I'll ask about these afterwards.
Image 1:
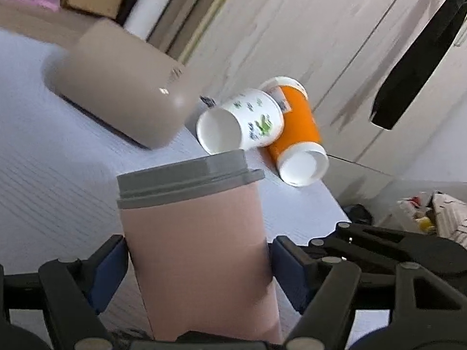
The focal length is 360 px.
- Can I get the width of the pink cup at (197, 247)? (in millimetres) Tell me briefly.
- 54 mm, roughly.
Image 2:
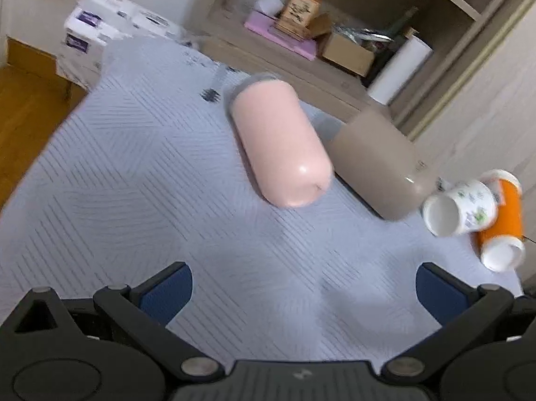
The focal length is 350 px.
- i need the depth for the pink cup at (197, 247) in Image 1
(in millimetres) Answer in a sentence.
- Its depth is about 126 mm.
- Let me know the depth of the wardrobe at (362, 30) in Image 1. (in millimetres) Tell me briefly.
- Around 754 mm.
